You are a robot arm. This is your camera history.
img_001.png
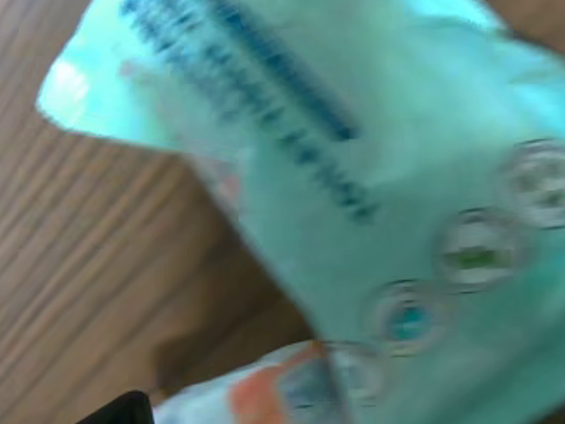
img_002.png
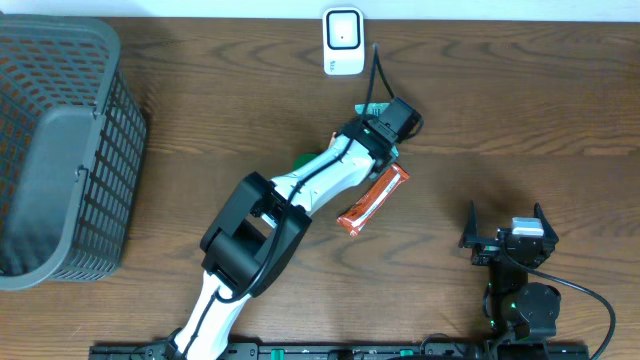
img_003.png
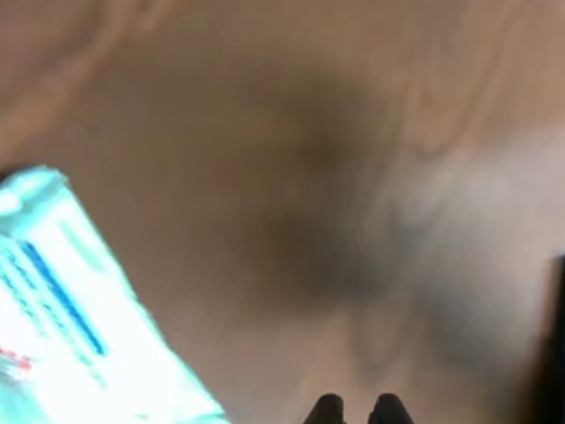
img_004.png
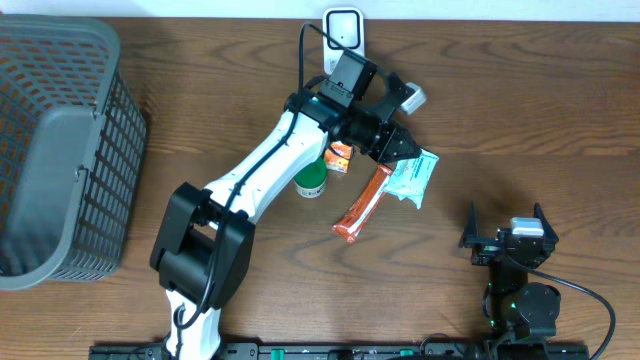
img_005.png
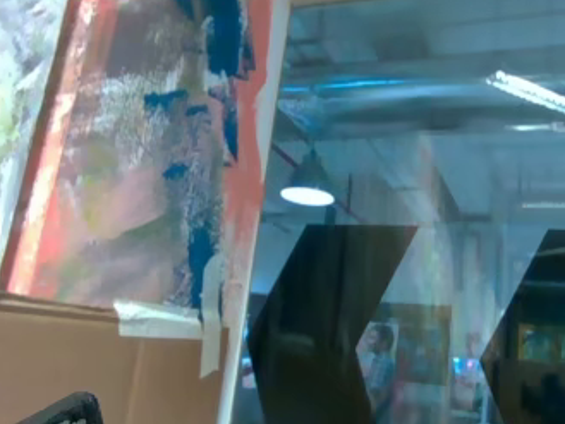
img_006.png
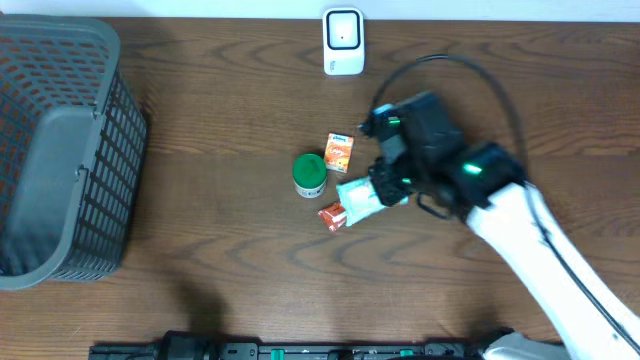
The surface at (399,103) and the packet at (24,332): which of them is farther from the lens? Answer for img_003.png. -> surface at (399,103)
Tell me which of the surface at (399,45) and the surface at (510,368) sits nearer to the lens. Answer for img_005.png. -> surface at (510,368)
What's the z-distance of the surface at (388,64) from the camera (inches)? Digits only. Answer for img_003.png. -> 16.7
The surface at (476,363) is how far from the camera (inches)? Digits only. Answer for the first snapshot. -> 3.2
